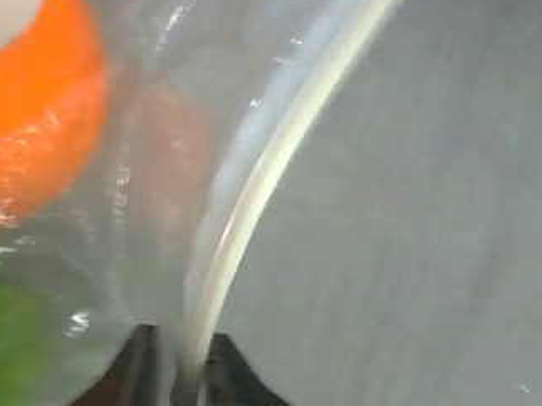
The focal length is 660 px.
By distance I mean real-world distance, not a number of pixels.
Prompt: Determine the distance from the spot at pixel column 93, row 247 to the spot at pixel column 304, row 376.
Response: ~9.1 cm

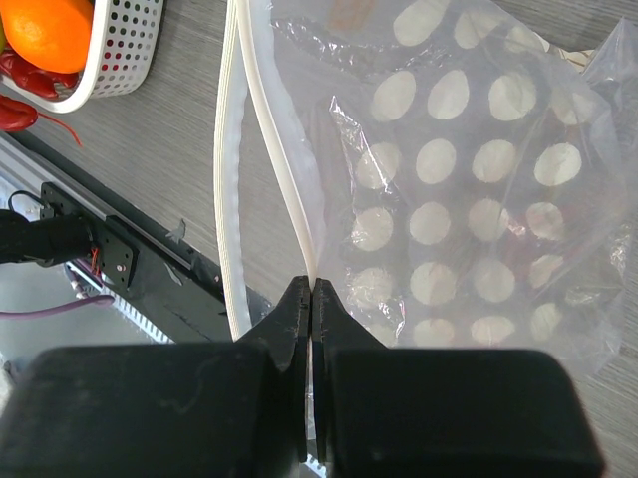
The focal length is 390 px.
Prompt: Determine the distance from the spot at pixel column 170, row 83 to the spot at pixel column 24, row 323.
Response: ~59.1 cm

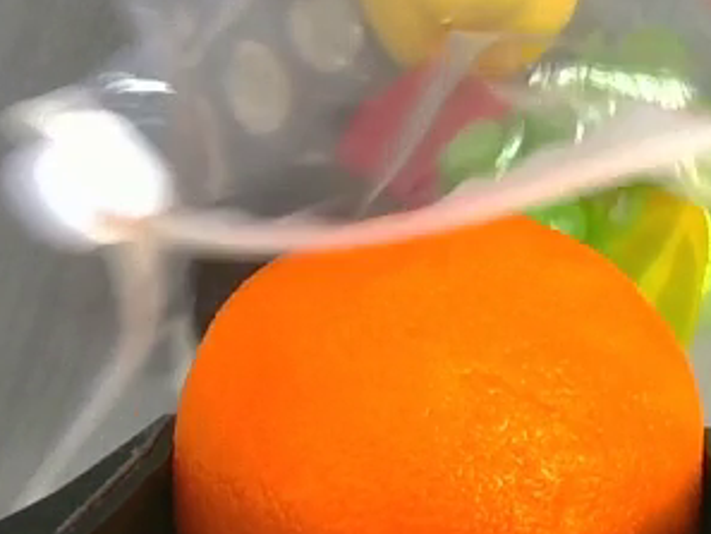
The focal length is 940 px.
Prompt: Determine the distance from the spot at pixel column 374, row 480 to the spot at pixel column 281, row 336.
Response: ~2.2 cm

